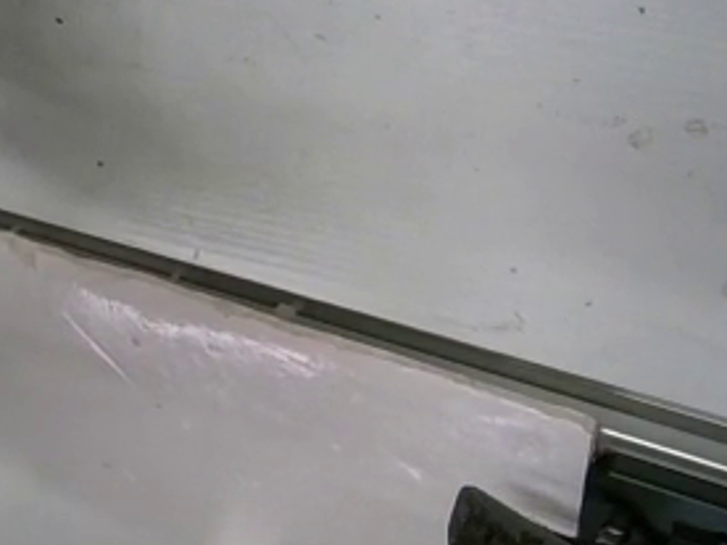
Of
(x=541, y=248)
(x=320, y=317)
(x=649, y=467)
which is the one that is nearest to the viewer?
(x=541, y=248)

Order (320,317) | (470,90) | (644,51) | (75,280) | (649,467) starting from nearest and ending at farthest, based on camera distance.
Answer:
(644,51) → (470,90) → (649,467) → (320,317) → (75,280)

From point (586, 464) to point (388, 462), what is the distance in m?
0.10

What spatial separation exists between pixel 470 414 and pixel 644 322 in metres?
0.09

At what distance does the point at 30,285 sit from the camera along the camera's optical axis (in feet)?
1.65

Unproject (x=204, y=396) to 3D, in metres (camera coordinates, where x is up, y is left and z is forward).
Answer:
(-0.060, 0.077, 0.494)

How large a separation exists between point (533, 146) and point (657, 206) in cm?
3.9

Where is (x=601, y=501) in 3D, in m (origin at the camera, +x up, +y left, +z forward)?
(-0.087, -0.089, 0.401)

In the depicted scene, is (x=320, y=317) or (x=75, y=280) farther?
(x=75, y=280)

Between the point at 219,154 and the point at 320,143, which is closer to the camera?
the point at 320,143

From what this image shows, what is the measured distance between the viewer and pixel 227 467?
0.53 m

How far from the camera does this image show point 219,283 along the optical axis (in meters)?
0.45

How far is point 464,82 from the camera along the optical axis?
0.32 meters

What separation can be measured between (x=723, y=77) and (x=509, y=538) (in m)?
0.19

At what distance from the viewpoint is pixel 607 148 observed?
12.13 inches

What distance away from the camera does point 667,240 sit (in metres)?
0.32

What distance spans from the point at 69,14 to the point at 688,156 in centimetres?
21.4

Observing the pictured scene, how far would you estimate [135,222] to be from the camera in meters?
0.43

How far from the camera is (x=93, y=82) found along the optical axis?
1.277 ft

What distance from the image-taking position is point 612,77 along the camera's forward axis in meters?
0.29

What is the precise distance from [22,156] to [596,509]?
27.9 cm

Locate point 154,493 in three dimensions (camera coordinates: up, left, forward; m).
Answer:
(-0.133, 0.126, 0.602)

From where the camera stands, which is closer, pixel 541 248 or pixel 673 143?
pixel 673 143
